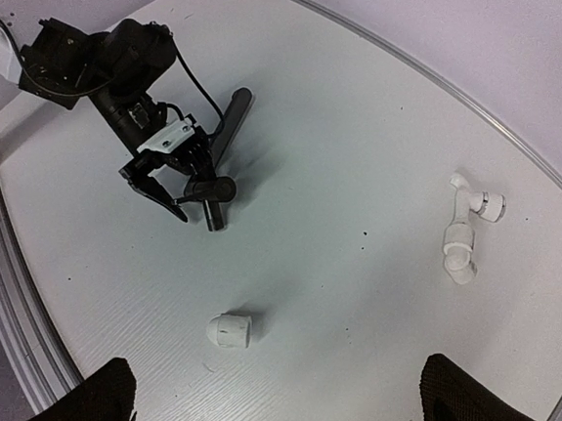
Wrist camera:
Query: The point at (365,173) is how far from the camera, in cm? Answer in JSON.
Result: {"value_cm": 44.6}
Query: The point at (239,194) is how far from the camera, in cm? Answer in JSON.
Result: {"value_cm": 44.1}
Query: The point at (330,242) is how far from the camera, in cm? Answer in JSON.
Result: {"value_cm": 40.8}
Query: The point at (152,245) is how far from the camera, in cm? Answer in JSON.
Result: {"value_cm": 41.5}
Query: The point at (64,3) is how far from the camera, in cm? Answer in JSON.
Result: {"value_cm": 53.7}
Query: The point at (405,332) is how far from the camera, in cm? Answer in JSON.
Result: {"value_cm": 35.7}
